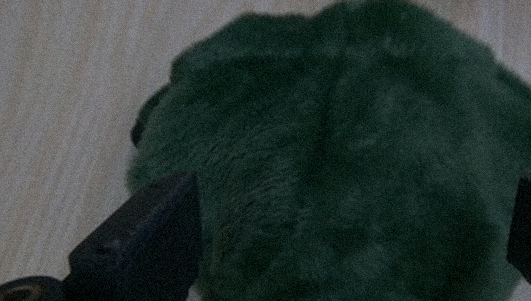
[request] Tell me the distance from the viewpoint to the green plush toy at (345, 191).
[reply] about 11.5 cm
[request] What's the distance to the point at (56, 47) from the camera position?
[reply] about 23.1 cm
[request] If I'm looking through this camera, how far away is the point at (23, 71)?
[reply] about 22.9 cm
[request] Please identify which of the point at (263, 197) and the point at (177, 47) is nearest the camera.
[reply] the point at (263, 197)
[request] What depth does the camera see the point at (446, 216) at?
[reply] about 9.4 cm
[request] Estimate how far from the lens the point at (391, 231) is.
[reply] about 11.0 cm
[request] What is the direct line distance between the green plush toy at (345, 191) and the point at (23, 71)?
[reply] about 19.0 cm
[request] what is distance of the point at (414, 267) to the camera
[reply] about 10.8 cm
